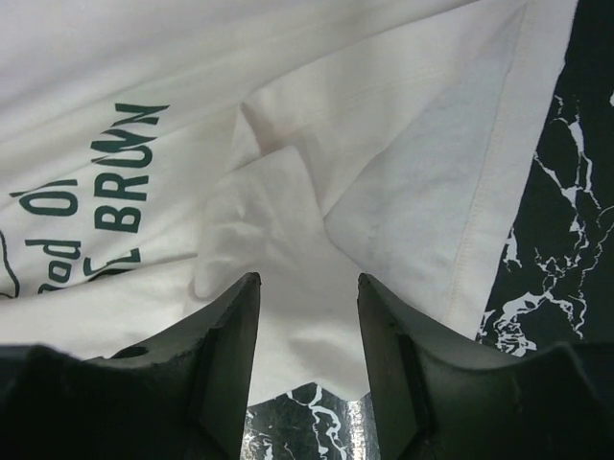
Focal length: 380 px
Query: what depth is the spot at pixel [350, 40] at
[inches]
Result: I'd estimate 7.0 inches.
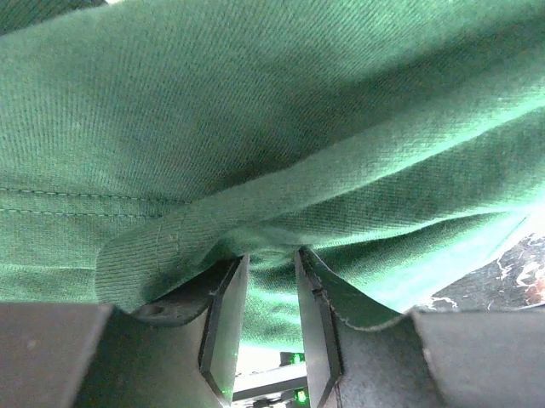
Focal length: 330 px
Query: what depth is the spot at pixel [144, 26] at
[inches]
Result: I'd estimate 3.1 inches.
